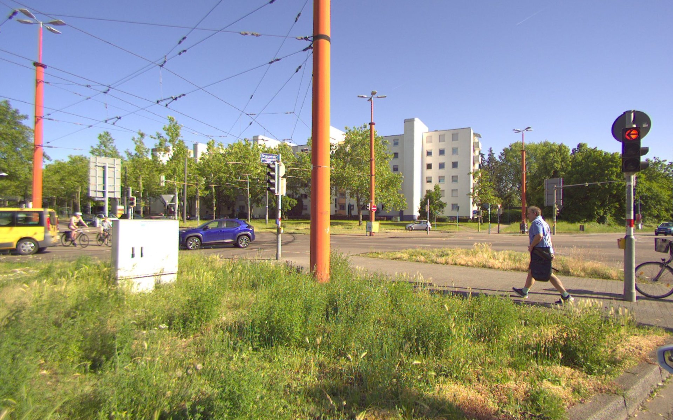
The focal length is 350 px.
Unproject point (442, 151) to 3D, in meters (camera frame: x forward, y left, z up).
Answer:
(71.84, -21.50, 12.21)

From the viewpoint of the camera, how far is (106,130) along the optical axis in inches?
2185

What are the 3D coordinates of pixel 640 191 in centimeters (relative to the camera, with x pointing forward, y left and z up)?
(6119, -5343, 359)

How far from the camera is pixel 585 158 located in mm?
60804

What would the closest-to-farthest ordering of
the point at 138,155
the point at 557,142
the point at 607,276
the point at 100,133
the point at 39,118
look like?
1. the point at 607,276
2. the point at 39,118
3. the point at 138,155
4. the point at 100,133
5. the point at 557,142

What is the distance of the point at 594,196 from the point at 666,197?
57.1 feet

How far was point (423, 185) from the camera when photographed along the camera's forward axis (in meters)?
73.5

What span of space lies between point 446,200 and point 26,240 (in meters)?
66.8

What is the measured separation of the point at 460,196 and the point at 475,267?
63.4 metres

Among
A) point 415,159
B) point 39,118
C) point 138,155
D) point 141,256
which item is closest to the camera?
point 141,256

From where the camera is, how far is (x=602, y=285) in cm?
775

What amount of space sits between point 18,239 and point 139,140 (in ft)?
134

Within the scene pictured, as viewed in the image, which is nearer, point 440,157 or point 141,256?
point 141,256

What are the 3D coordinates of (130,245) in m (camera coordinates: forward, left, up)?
(6.53, 3.94, -0.59)

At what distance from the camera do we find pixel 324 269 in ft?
25.0

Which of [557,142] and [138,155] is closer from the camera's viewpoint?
[138,155]

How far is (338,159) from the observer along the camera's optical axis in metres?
54.7

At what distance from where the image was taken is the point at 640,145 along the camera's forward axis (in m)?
6.63

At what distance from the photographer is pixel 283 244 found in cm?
1916

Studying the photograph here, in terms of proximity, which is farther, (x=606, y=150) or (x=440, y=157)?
(x=440, y=157)

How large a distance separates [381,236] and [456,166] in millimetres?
49125

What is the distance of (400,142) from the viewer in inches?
2994

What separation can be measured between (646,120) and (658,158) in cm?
8584
